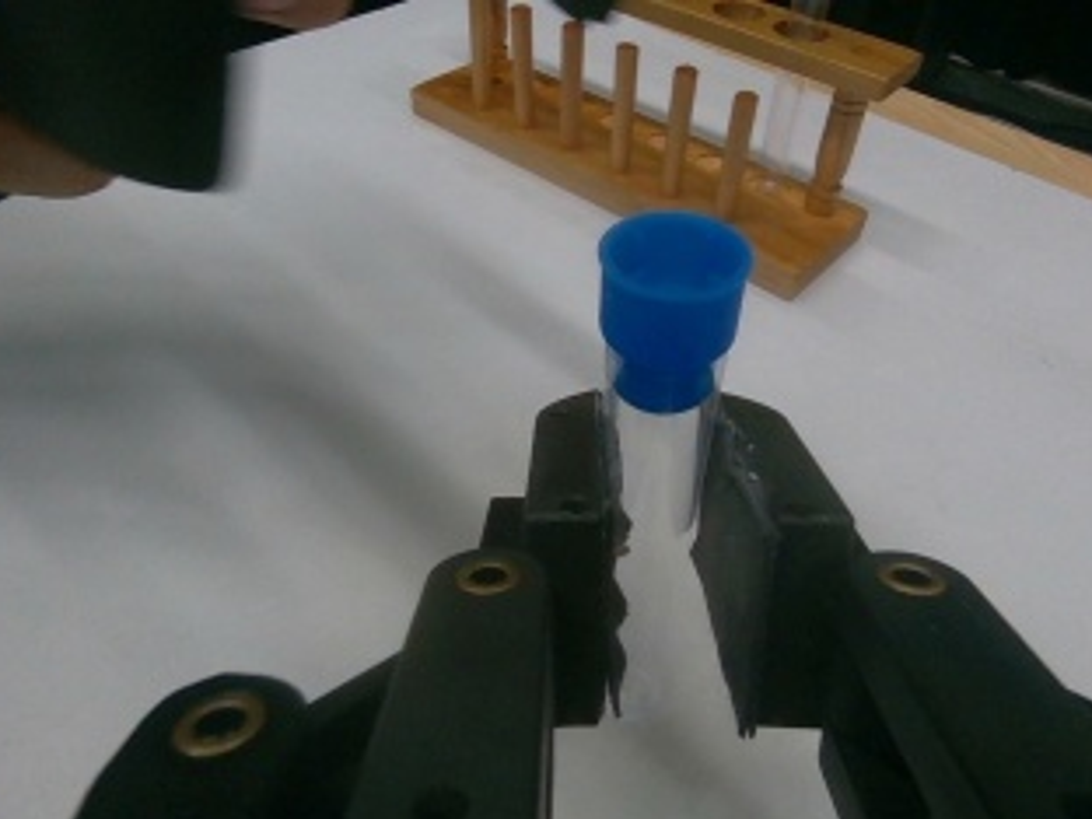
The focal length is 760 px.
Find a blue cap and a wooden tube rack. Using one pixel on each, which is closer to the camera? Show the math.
Blue cap: at (677, 253), depth ≈ 6.8 cm
Wooden tube rack: at (635, 162), depth ≈ 36.6 cm
Compare the depths: 6.8 < 36.6
Closer to the camera: blue cap
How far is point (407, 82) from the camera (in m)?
0.447
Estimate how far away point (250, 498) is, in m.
0.243
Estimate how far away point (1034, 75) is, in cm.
189.1
